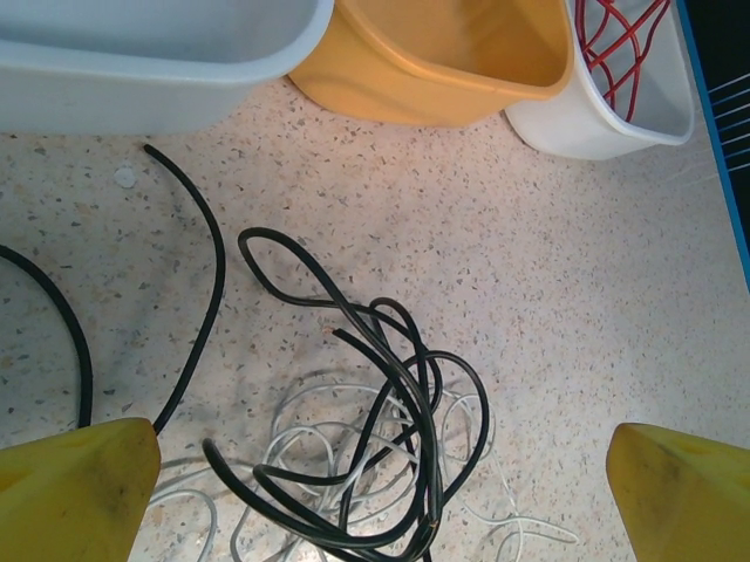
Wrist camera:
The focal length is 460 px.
For pointing at the white plastic tub at 97,67, the required shift in the wrist image is up.
Only counting the approach direction, the orange bin at 394,57 is forward of the fingertip plane by 116 millimetres.
Ignoring sideways offset, the white plastic tub at 97,67 is ahead of the fingertips along the tool axis by 45 millimetres.
